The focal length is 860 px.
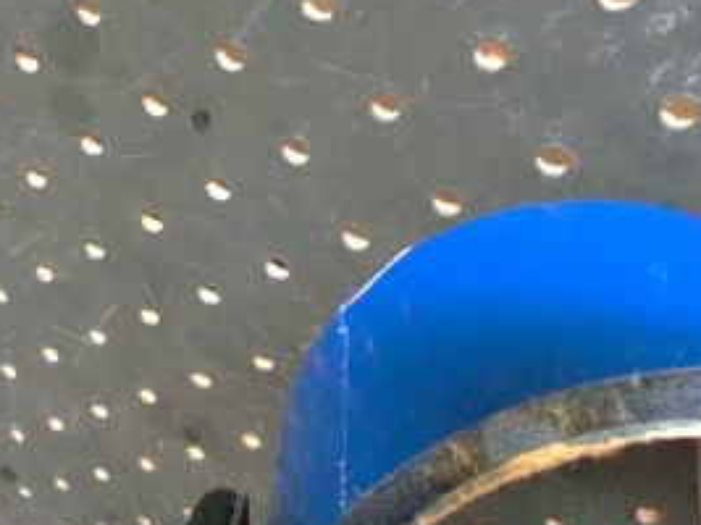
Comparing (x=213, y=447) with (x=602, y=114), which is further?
(x=213, y=447)

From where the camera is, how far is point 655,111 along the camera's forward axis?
0.12 m

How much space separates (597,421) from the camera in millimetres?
74

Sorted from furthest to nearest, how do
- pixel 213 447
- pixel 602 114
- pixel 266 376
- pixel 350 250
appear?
pixel 213 447
pixel 266 376
pixel 350 250
pixel 602 114

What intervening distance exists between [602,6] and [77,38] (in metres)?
0.09

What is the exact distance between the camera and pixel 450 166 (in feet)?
0.46

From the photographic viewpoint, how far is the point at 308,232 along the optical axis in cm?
15.5

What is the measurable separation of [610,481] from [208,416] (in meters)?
0.09

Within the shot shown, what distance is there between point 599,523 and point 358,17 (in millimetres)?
106

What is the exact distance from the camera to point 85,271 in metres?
0.18

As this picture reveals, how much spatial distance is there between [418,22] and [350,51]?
0.01 metres

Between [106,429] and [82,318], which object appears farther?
[106,429]

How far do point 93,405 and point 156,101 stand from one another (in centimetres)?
9.1

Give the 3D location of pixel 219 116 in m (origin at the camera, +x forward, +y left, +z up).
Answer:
(0.149, 0.023, 0.026)

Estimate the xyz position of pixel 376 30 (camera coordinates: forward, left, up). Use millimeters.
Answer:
(131, -4, 36)

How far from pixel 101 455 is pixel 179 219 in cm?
8.9

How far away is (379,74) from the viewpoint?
0.14 m

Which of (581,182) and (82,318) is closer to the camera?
(581,182)

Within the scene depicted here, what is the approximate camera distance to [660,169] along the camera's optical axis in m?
0.13

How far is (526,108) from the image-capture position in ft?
0.43

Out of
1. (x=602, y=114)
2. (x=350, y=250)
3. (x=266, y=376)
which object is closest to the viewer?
(x=602, y=114)

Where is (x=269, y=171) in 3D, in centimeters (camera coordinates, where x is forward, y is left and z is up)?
(15.1, 1.5, 1.6)

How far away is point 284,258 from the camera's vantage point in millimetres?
160
